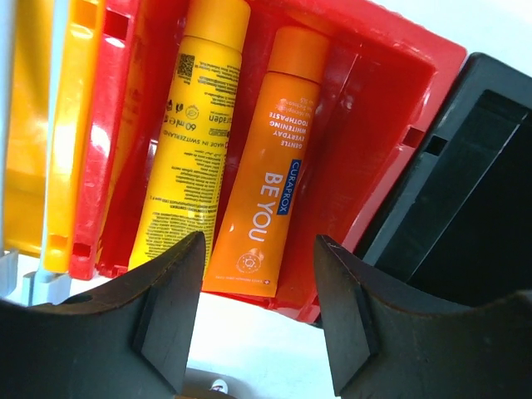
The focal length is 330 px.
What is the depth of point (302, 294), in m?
0.17
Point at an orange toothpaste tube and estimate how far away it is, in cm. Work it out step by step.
Location: (270, 166)
Opposite edges: (242, 156), (300, 169)
Apparent span = sqrt((300 - 242)^2 + (169 - 156)^2) = 59 px
Physical span ≈ 3.2 cm
Depth = focal length * physical span / apparent span = 330 * 3.2 / 59 = 17.9 cm
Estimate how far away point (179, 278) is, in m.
0.10
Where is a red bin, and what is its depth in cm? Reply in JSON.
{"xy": [374, 125], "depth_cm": 14.6}
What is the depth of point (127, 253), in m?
0.18
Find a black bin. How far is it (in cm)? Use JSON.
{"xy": [465, 184], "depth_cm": 22.8}
